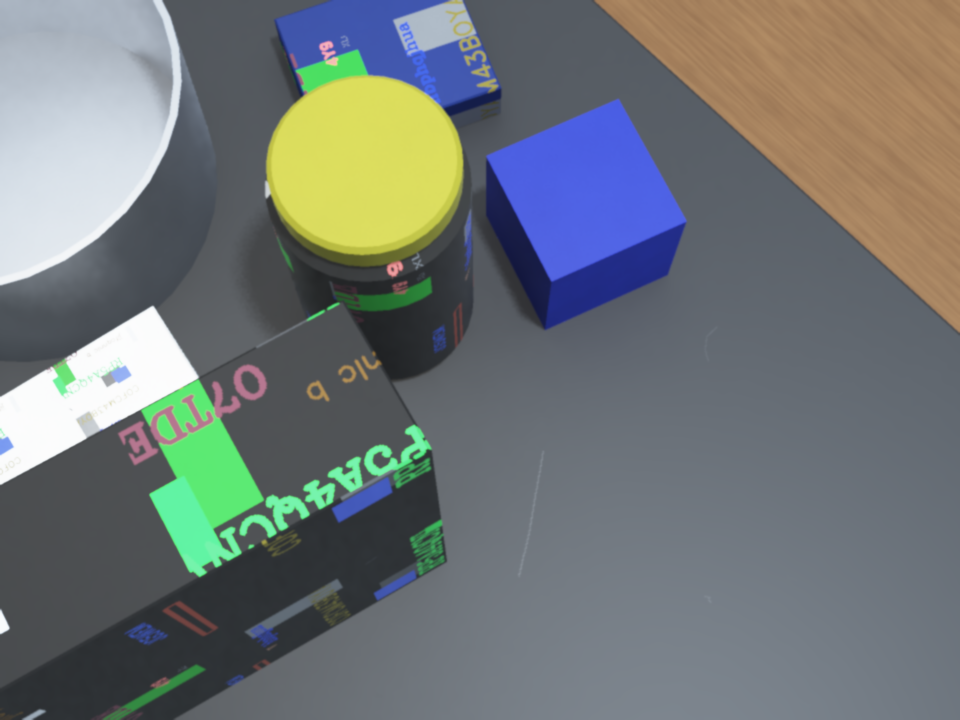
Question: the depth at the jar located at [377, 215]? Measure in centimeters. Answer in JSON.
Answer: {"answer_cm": 49}

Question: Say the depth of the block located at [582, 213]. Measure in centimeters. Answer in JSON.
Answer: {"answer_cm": 58}

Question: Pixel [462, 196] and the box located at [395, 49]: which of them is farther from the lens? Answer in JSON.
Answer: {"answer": "box located at [395, 49]"}

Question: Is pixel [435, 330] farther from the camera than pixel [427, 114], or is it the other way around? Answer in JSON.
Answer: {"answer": "pixel [435, 330]"}

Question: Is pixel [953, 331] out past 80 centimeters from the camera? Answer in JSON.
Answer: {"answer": false}

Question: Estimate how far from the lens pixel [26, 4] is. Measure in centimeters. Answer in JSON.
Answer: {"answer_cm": 65}

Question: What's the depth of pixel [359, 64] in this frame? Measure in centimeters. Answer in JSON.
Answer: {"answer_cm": 64}

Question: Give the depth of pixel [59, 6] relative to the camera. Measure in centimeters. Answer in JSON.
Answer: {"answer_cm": 65}

